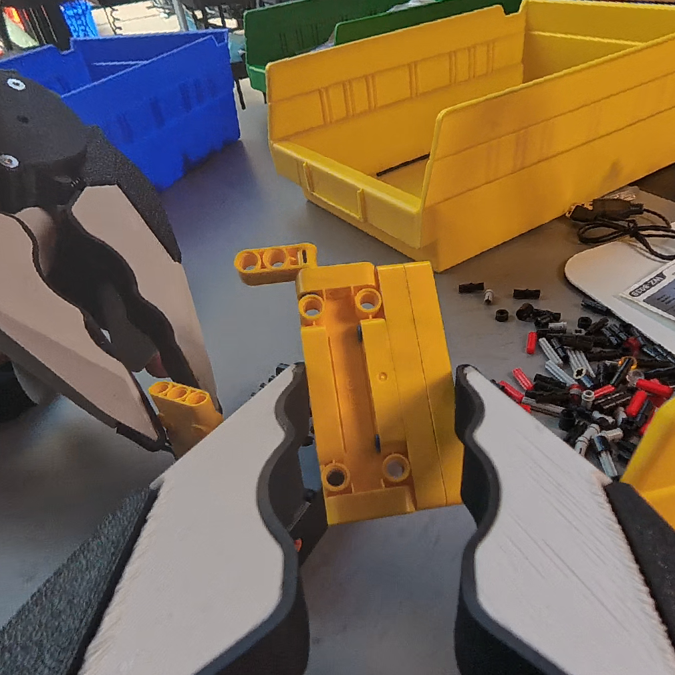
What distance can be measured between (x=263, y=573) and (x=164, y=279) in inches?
6.33

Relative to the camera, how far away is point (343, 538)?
21.1 cm

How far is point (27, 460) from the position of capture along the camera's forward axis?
0.928 feet

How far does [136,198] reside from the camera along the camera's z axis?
0.23 m

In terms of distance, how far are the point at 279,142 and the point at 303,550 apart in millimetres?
366

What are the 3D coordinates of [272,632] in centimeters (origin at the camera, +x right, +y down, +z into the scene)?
(-0.8, 3.8, 6.4)

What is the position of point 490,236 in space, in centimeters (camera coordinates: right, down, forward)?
(10.7, -6.6, 37.8)

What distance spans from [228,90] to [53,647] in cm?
65.7

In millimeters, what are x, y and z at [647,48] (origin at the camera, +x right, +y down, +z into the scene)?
(200, -180, 362)

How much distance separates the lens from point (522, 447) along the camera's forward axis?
98mm

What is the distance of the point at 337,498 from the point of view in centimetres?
13.7

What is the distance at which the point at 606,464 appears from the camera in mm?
213

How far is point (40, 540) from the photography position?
238mm

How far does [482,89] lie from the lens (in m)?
0.56

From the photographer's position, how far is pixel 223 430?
0.354 ft
